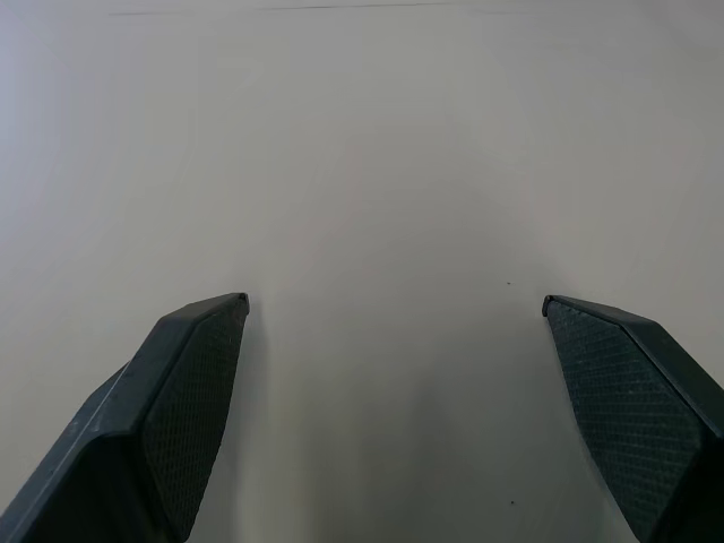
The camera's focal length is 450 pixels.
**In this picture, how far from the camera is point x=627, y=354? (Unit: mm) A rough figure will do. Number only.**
70

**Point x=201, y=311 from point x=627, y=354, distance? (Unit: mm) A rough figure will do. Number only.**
70

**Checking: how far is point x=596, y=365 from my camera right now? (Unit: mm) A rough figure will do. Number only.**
78

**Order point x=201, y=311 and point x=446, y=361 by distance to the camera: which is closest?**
point x=201, y=311

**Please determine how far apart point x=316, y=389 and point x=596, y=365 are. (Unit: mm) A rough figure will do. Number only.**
55

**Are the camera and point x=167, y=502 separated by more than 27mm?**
Yes.

